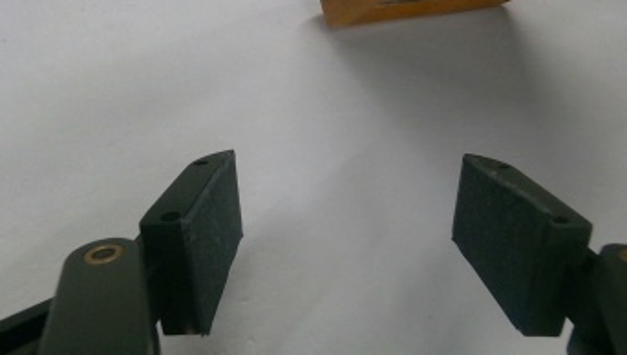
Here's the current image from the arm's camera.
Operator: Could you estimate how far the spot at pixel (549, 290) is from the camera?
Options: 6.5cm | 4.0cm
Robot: 6.5cm
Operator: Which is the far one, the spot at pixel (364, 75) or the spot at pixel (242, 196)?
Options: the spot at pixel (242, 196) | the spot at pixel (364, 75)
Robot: the spot at pixel (364, 75)
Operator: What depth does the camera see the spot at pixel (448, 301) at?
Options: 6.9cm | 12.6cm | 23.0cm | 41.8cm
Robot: 12.6cm
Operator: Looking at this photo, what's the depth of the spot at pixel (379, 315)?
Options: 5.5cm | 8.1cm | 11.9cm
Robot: 11.9cm
